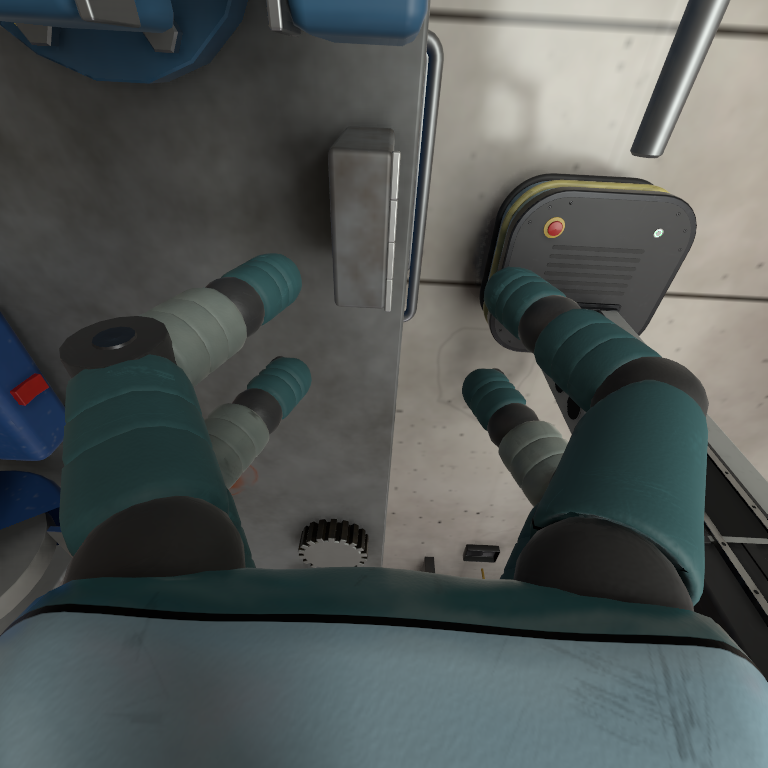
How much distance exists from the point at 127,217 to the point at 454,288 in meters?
1.09

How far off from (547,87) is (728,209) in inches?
25.21

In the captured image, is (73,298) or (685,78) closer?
(685,78)

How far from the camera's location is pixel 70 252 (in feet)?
0.95

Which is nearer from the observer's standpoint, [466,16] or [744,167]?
[466,16]

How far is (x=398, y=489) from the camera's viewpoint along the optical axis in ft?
6.50

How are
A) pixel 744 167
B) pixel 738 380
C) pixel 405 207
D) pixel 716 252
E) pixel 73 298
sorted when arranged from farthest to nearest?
pixel 738 380 → pixel 716 252 → pixel 744 167 → pixel 73 298 → pixel 405 207

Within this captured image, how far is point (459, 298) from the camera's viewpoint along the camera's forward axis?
1.29 m

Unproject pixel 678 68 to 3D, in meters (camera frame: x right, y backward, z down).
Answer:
(0.105, -0.137, -0.112)

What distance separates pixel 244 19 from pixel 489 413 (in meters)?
0.24

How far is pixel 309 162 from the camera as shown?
0.806 feet

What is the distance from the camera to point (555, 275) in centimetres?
96.8

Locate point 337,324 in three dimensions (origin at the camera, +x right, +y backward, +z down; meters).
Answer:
(-0.039, -0.322, -0.050)

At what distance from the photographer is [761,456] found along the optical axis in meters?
1.74

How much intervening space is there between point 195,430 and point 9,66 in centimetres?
30.7

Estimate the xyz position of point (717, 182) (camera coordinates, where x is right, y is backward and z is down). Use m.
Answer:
(0.904, -1.044, -0.546)

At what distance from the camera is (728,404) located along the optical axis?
60.99 inches

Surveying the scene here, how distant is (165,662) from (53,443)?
0.46 meters

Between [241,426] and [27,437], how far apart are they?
14.63 inches

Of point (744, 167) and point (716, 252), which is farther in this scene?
point (716, 252)

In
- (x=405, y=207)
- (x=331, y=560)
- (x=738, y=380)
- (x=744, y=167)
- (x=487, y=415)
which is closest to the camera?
(x=487, y=415)

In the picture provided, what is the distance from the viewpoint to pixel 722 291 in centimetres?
124.3

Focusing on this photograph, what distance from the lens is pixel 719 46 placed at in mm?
870
